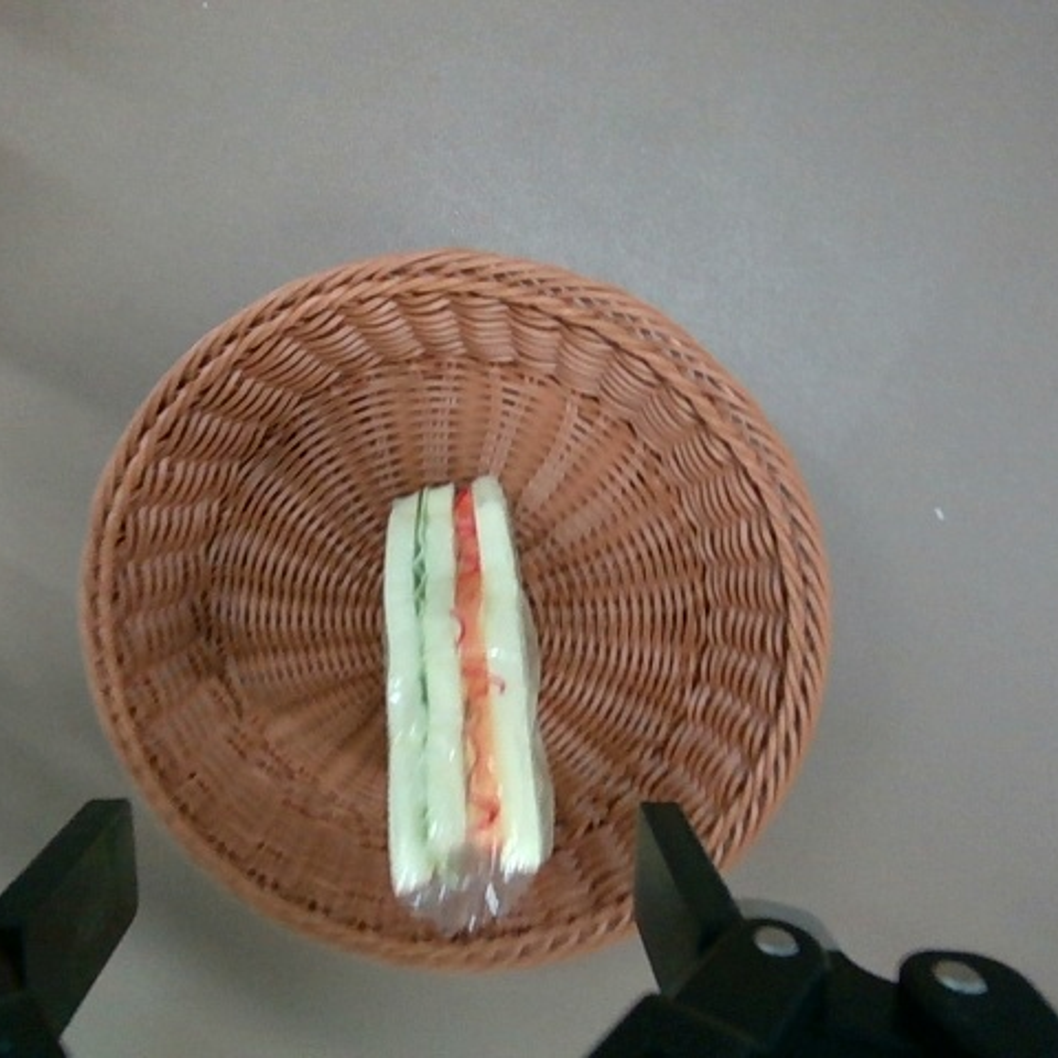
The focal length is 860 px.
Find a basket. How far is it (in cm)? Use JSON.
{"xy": [219, 616], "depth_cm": 38.6}
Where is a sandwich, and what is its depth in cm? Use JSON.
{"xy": [463, 697], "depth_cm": 29.6}
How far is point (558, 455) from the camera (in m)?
0.35
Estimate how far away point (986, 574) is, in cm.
36.3
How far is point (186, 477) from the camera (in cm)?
34.8
